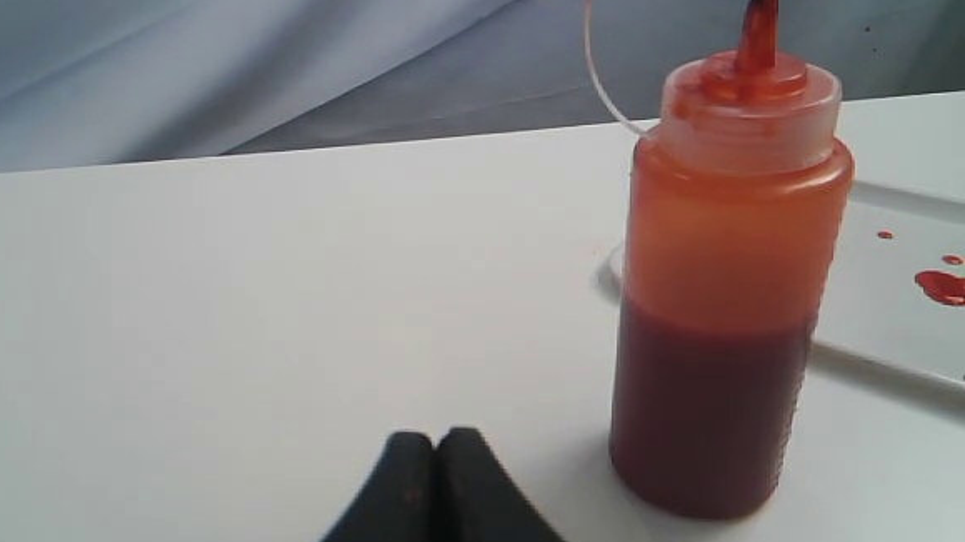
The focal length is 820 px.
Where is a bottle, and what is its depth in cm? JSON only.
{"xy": [727, 297], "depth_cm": 28.6}
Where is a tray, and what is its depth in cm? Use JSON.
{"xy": [899, 324], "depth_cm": 45.1}
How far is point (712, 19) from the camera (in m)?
1.26
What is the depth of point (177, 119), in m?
1.13
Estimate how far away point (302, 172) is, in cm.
66.0
